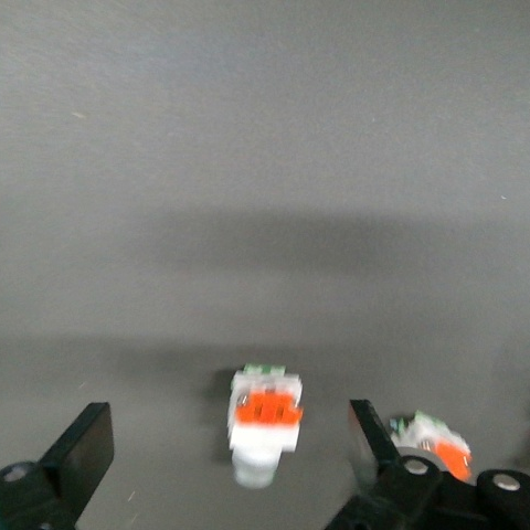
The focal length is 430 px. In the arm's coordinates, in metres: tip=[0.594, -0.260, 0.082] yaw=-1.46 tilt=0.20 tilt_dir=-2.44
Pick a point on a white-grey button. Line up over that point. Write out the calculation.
White-grey button: at (265, 420)
Going straight down, the gripper lands at: (224, 341)
Error right in the image ≈ 0.020 m
Error up in the image ≈ -0.030 m
Image right, in the arm's axes = (cos(yaw), sin(yaw)) = (cos(-1.46), sin(-1.46)) = (0.111, -0.994)
Image up, in the arm's axes = (-sin(yaw), cos(yaw)) = (0.994, 0.111)
Move = error right × image right + error up × image up = 0.020 × (0.111, -0.994) + (-0.030) × (0.994, 0.111) = (-0.028, -0.023) m
Target = tip + move = (0.594, -0.260) + (-0.028, -0.023) = (0.566, -0.283) m
Length of the move = √((-0.028)² + (-0.023)²) = 0.036 m
Lined up already (within 0.02 m)? 0.036 ≥ 0.02, so no
